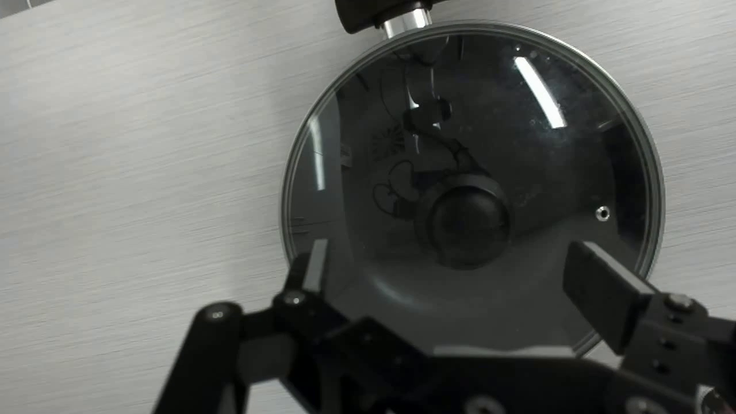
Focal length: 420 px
1. Point column 260, row 359 is how far from the camera (inches)? Number only.
4.4
2. At what distance from the camera does the grey table seen at column 144, row 161 appear (inches)? Number only.
16.8
3. What's the distance to point column 52, row 24 from the camera position (inches)? Number only.
16.6
4. i need the depth for point column 27, row 292
In inches, please. Number only.
18.4
5. What depth would a depth sensor at the camera report for point column 271, row 226 (inches)? Number only.
16.5
6. Please give distance of point column 341, row 34 from the grey table seen at column 144, row 161. In inches, please. Number only.
9.3
7. Judging from the image, how far is point column 27, row 292 from point column 57, row 257 (inches)? Number only.
2.3
8. depth check: point column 341, row 34 beyond point column 57, row 257?
No.
